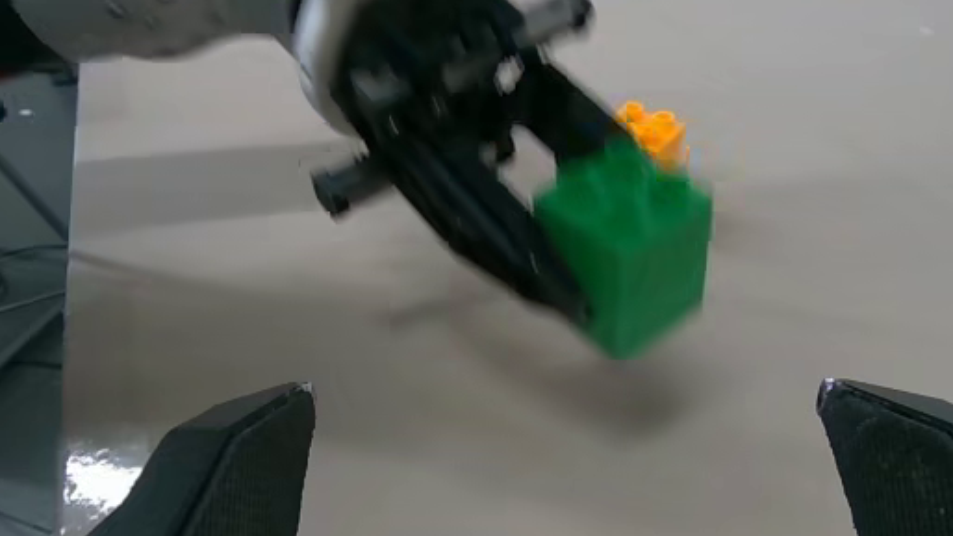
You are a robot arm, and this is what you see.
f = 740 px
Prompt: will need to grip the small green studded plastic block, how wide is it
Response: About 4.1 centimetres.

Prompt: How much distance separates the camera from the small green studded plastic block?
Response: About 19.1 centimetres.

